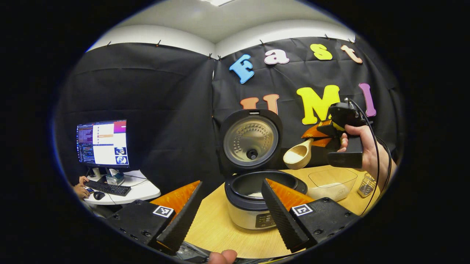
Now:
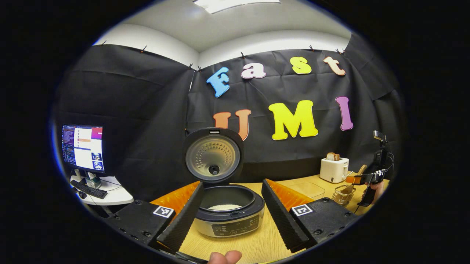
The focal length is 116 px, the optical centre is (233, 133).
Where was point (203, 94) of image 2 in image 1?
[227, 82]
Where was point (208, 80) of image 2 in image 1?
[231, 68]
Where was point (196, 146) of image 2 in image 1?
[234, 128]
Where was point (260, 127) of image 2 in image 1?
[289, 111]
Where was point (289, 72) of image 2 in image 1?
[312, 58]
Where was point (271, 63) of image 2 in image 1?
[292, 50]
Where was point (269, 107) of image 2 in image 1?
[297, 92]
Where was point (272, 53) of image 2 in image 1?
[291, 40]
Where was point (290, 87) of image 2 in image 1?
[315, 72]
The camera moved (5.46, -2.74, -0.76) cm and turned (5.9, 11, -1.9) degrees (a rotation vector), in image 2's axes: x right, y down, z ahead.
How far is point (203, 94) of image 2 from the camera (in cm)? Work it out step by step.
In image 1: (227, 82)
Lens distortion: too large to triangulate
Depth: about 100.8 cm
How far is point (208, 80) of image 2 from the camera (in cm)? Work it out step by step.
In image 1: (231, 68)
Lens distortion: too large to triangulate
Depth: about 101.1 cm
